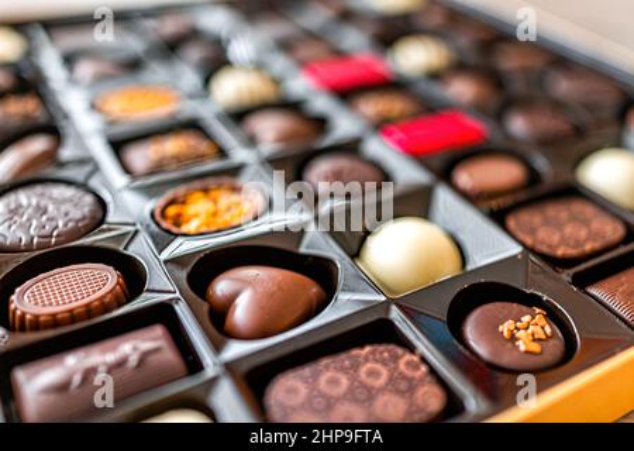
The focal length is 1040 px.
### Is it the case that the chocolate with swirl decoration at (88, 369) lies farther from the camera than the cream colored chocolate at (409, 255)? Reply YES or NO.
NO.

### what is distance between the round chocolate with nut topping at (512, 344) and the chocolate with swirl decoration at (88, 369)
The distance is about 3.6 in.

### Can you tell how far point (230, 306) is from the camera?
9.5 in.

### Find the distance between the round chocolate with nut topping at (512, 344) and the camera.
Somewhere near 9.0 in.

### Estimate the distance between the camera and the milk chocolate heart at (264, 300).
Roughly 9.4 in.

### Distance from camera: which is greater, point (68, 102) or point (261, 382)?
Point (68, 102) is more distant.

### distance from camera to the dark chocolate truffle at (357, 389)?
About 8.6 in.

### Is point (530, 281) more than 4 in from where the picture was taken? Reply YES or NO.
YES.

